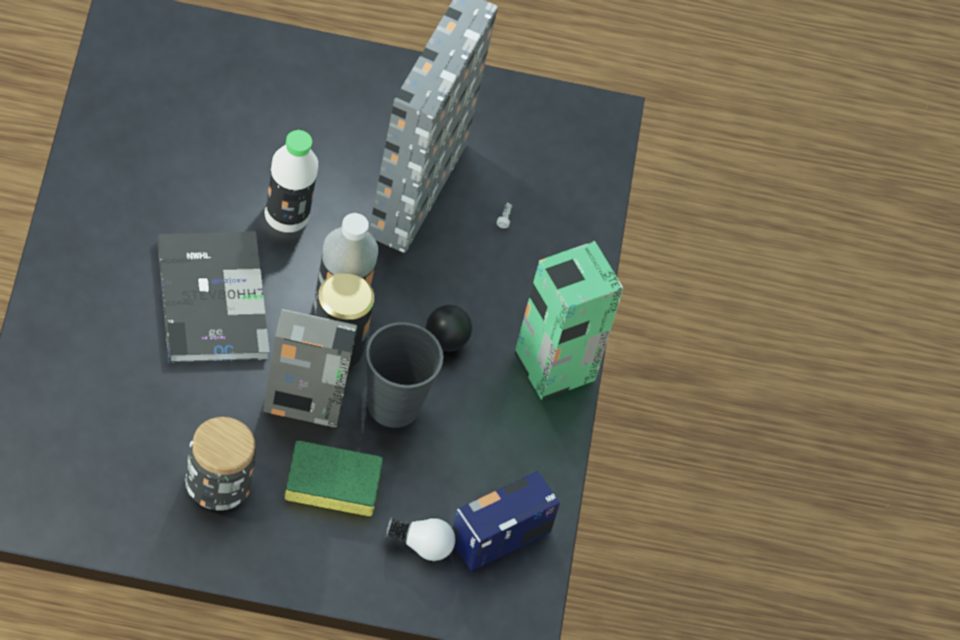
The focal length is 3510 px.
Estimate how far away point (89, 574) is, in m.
4.073
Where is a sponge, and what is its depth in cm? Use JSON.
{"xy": [333, 478], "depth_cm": 413.6}
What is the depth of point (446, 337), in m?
4.248
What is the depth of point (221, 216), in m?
4.352
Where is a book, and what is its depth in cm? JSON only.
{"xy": [212, 297], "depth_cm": 426.4}
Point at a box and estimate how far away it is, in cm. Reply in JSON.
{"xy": [309, 368], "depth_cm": 411.0}
